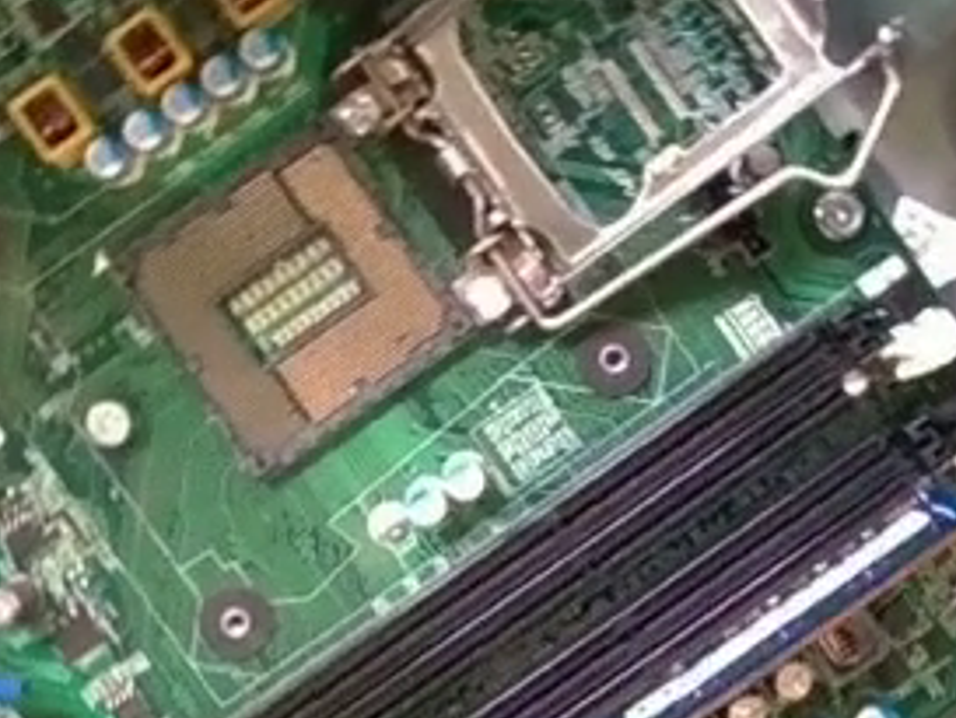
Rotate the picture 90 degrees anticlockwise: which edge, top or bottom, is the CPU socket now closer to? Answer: Bottom
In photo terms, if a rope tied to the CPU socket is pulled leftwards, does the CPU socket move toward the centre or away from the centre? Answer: Away from the centre
